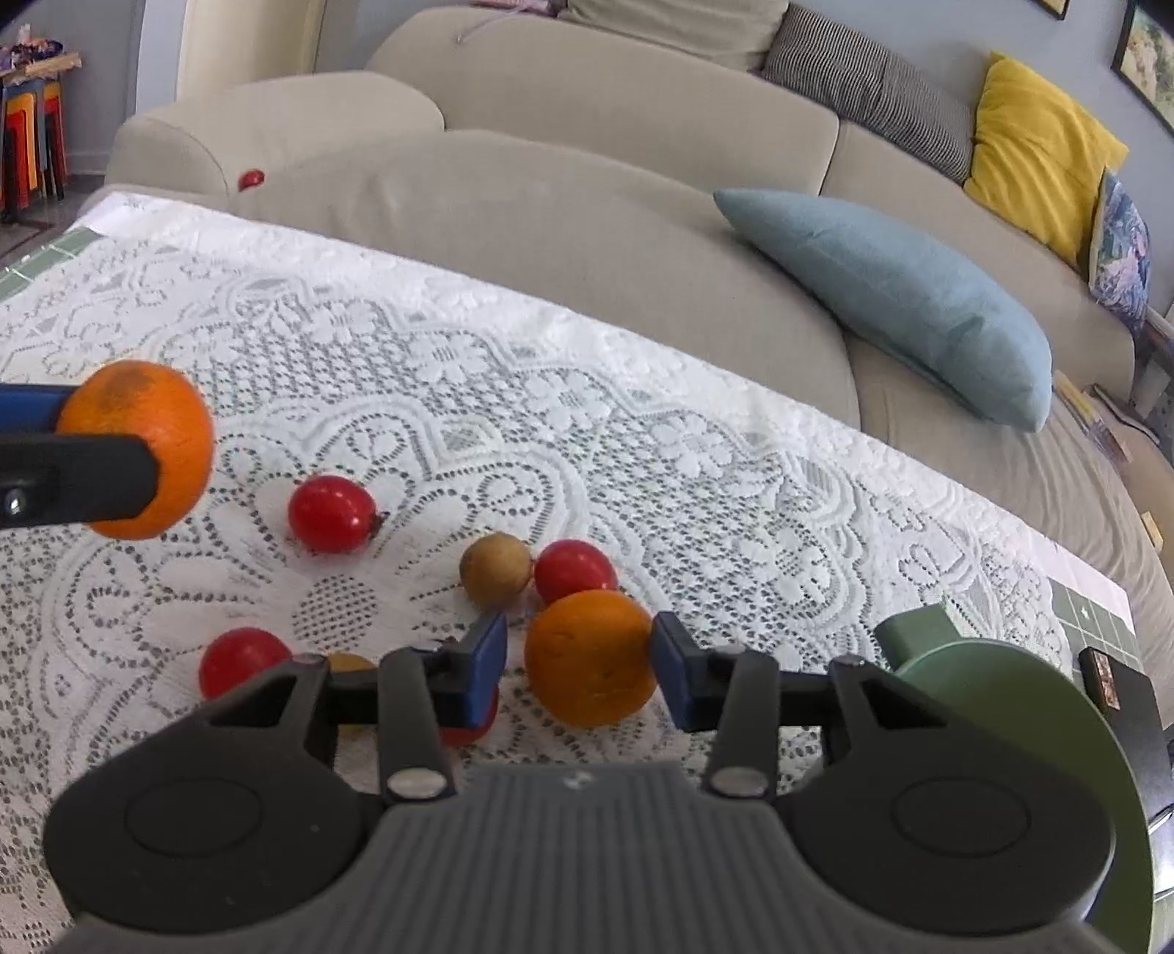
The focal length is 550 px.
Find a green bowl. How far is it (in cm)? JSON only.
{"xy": [992, 684], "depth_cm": 14.0}
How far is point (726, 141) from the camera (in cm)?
85.3
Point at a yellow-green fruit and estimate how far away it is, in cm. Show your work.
Location: (495, 568)
Opposite edges: (469, 596), (522, 542)
Size in the image = √((522 - 469)² + (596 - 542)²) = 76 px
Actual size ≈ 2.8 cm
Distance from the camera = focal length · actual size / size in the image = 550 · 2.8 / 76 = 20.3 cm
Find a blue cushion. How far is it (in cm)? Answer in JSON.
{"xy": [902, 289], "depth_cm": 47.5}
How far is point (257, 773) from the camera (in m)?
0.05
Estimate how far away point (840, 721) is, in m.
0.07
